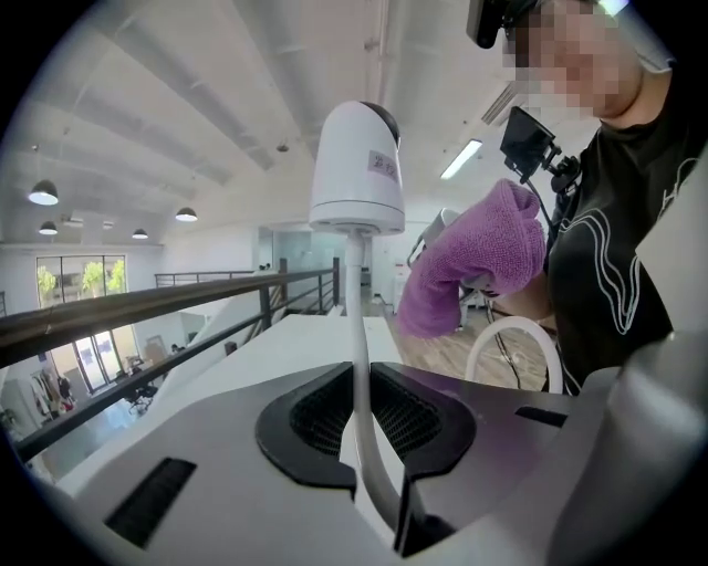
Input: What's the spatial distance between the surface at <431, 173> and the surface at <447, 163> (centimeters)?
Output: Around 54.4 cm
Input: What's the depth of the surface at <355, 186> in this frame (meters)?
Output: Around 0.100 m
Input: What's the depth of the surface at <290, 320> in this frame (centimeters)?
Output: Around 96.8 cm
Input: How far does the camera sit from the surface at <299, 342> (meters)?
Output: Around 0.697 m
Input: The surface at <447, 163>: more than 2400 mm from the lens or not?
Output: Yes
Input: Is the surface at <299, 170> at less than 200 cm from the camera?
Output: No
